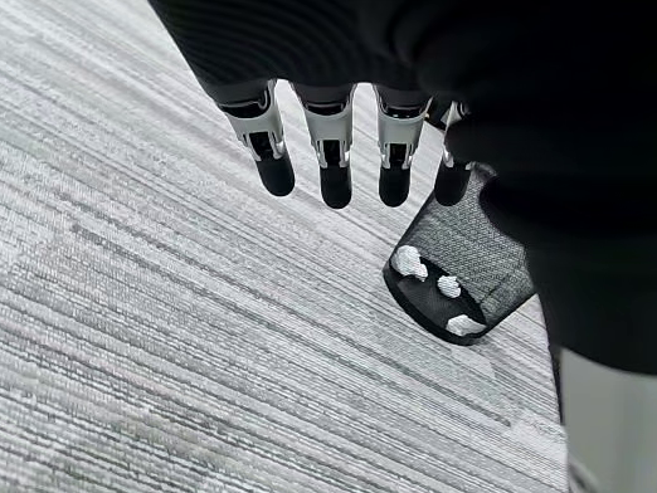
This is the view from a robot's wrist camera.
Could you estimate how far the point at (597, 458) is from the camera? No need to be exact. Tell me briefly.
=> Around 8cm.
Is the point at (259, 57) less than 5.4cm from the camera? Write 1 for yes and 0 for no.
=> 0
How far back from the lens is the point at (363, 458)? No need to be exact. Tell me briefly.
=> Roughly 28cm.
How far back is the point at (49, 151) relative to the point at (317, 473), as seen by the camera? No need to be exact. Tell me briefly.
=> The point at (49, 151) is farther by 12cm.
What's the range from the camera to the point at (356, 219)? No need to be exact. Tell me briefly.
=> Maybe 62cm.
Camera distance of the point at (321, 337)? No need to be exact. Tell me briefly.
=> Looks like 36cm.
